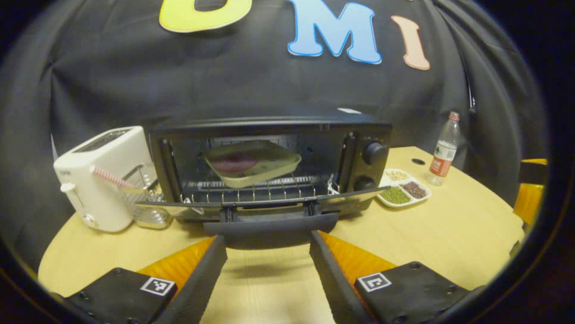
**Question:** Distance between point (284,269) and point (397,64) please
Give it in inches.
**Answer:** 33 inches

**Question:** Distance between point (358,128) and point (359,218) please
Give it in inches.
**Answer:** 8 inches

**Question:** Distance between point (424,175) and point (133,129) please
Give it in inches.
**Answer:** 32 inches

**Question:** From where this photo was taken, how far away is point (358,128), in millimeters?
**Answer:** 255 millimeters

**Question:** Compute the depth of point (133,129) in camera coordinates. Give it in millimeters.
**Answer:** 321 millimeters

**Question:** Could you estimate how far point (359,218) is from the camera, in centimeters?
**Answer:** 34 centimeters

